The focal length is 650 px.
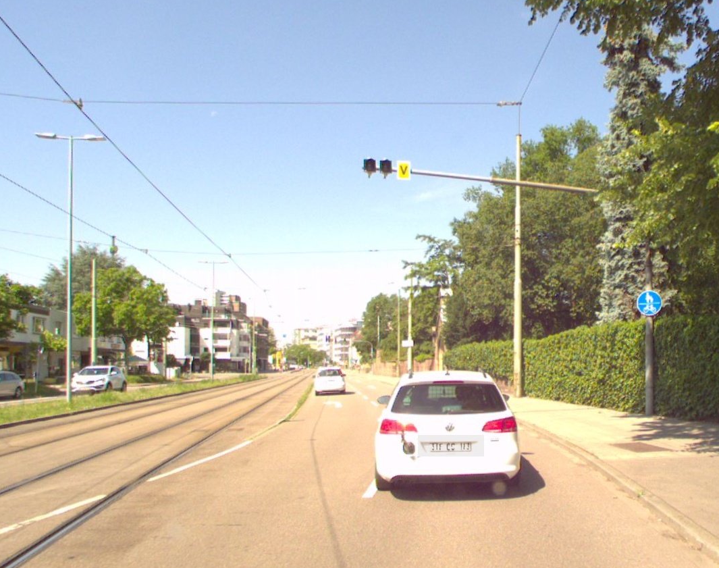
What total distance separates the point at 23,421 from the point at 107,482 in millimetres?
11112

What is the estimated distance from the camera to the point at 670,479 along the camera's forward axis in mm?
6888

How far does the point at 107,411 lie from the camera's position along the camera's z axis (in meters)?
24.0

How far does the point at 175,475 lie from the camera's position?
9529 millimetres

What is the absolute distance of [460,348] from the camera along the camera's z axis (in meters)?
38.7

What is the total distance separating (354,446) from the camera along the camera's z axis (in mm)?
11929

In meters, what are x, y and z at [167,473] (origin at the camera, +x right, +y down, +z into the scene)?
(-2.66, 2.73, 9.86)

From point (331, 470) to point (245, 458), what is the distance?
1975mm

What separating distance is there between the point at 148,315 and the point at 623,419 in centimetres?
5662

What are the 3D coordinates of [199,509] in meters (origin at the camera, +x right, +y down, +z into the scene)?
(-1.63, 2.38, 7.15)

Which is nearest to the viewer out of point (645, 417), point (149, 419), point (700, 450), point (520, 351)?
point (700, 450)

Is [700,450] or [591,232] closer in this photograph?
[700,450]

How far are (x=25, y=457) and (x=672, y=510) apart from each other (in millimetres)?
10501

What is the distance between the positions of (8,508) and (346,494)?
3544mm

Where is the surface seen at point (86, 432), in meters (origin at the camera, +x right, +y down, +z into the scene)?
(-6.14, 3.48, 16.34)

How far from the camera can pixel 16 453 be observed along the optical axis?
1262 cm

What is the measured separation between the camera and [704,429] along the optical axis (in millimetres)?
10827

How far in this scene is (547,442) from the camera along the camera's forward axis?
11067 mm

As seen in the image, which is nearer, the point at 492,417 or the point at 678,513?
the point at 678,513

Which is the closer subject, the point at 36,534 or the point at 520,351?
the point at 36,534

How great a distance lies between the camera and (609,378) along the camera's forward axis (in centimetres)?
1766

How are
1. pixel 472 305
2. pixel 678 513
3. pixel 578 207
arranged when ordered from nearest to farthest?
pixel 678 513
pixel 578 207
pixel 472 305

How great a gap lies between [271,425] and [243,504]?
9113 mm
